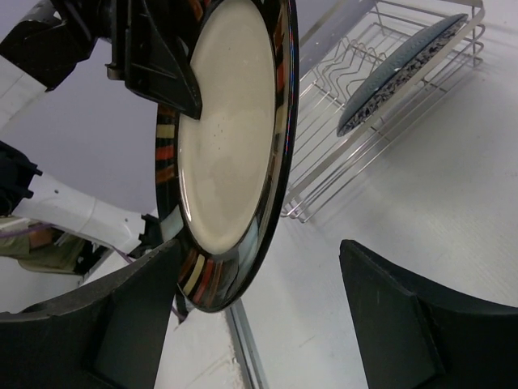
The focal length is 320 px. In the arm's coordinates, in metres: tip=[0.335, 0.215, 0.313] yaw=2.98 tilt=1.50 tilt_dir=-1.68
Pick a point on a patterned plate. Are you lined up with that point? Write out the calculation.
Patterned plate: at (401, 71)
Going straight down, the gripper lands at: (440, 351)
Offset right in the picture ≈ 0.084 m (measured in the arm's xy plane; from this camera angle, the point appears left of the landing spot)
Offset up in the picture ≈ 0.248 m
Picture right, in the arm's axes = (cos(yaw), sin(yaw)) = (cos(2.98), sin(2.98)) = (-0.987, 0.161)
Picture up, in the arm's axes = (-sin(yaw), cos(yaw)) = (-0.161, -0.987)
Move = offset right × picture right + offset up × picture up = 0.084 × (-0.987, 0.161) + 0.248 × (-0.161, -0.987) = (-0.123, -0.231) m
New position = tip + move = (0.335, 0.215) + (-0.123, -0.231) = (0.212, -0.016) m
Distance to move = √((-0.123)² + (-0.231)²) = 0.262 m
Lined up (within 0.02 m)? 0.262 ≥ 0.02, so no
